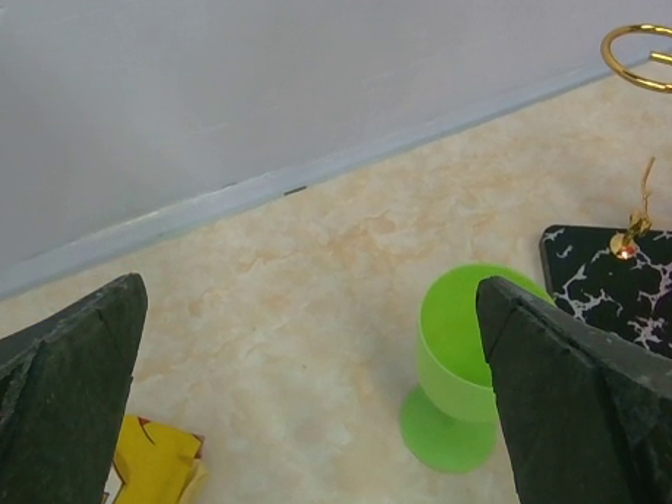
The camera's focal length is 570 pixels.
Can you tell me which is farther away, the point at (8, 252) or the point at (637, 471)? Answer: The point at (8, 252).
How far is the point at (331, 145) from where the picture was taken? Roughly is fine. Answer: 64 cm.
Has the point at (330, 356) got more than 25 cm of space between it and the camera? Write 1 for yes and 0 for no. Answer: 1
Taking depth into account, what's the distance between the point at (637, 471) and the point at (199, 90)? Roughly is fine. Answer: 49 cm.
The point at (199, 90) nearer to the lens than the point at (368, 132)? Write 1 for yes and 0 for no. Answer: 1
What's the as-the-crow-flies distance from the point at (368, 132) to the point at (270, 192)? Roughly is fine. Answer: 13 cm.
